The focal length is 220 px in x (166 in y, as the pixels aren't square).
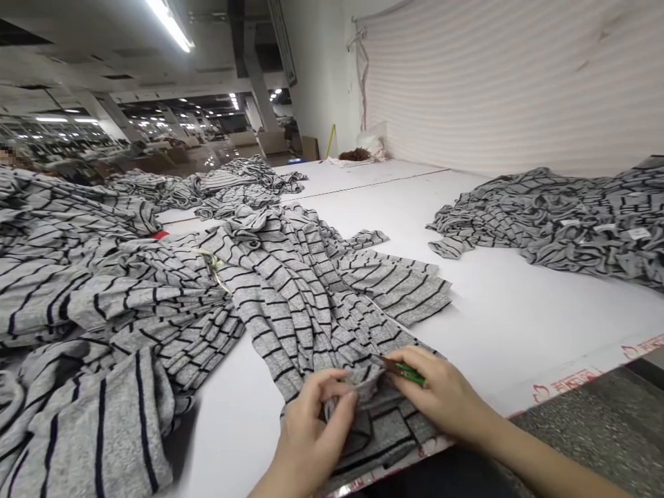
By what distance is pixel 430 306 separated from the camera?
440 millimetres

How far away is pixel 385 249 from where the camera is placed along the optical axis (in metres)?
0.67

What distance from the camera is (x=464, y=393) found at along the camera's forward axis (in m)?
0.22

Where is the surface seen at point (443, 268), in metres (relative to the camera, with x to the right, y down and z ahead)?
(0.298, 0.069, 0.567)

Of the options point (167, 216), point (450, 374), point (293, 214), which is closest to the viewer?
point (450, 374)

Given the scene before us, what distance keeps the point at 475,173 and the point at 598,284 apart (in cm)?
104.1

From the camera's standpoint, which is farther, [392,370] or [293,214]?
[293,214]

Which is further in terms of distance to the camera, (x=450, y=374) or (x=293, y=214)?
(x=293, y=214)

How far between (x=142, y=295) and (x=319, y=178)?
4.518ft

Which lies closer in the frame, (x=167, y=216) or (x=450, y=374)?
(x=450, y=374)

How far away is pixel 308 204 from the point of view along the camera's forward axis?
110.3 centimetres

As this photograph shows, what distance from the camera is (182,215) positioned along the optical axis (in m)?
1.22

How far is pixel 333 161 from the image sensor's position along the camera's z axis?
6.139 feet

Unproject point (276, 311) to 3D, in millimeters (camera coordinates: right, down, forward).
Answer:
(-96, 146, 378)

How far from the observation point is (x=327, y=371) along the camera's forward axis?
9.62 inches

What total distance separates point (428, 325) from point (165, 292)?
504 millimetres

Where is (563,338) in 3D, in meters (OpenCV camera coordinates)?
(0.419, 0.214, 0.382)

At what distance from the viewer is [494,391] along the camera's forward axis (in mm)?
322

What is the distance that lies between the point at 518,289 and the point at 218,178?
4.968 ft

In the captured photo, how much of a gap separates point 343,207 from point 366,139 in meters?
1.30

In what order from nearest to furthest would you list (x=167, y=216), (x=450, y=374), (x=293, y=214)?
(x=450, y=374)
(x=293, y=214)
(x=167, y=216)

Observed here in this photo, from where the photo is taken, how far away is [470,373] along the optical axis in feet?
1.13

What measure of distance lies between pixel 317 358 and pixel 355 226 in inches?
24.21
